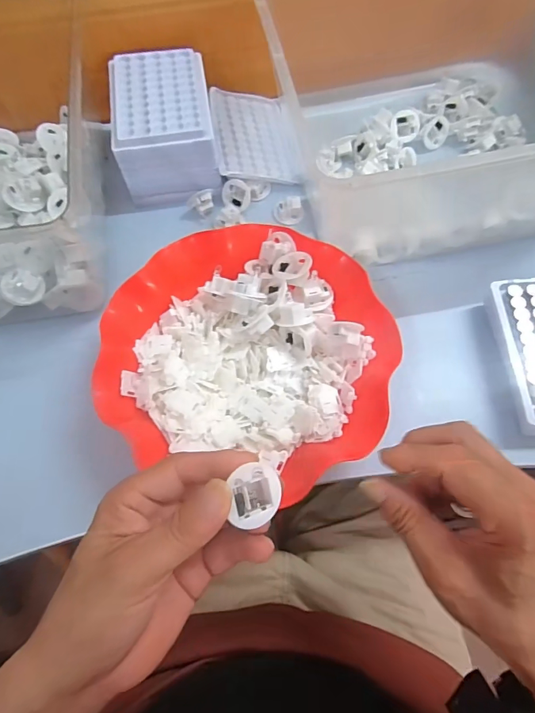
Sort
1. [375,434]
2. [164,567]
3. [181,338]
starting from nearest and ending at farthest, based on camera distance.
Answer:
[164,567], [375,434], [181,338]

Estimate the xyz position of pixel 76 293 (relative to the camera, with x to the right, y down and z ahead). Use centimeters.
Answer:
(-17.1, -5.6, 38.2)

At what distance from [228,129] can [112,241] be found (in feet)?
0.583

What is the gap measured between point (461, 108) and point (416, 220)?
0.607ft

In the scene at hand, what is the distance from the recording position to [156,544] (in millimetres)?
203

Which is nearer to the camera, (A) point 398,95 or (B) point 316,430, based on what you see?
(B) point 316,430

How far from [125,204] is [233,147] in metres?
0.136

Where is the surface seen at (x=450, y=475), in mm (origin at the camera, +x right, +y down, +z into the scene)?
(95, 62, 221)

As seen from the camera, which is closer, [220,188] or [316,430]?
[316,430]

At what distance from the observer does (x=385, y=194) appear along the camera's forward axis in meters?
0.394

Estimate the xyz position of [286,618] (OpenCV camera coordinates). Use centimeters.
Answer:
(1.7, 23.7, 38.6)

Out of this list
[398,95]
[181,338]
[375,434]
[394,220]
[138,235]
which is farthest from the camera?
[398,95]

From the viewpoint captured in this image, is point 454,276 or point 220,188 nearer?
point 454,276

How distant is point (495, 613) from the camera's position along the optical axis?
214 millimetres

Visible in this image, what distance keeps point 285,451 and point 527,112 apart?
46.0cm

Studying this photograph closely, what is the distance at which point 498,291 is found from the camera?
1.222ft

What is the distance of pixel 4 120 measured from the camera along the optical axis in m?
0.496

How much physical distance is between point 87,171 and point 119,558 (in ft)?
1.158

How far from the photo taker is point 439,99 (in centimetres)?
49.0

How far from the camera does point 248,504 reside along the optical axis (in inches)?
8.70

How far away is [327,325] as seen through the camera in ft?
1.124

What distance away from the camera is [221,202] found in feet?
1.523

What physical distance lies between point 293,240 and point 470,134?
27.1cm
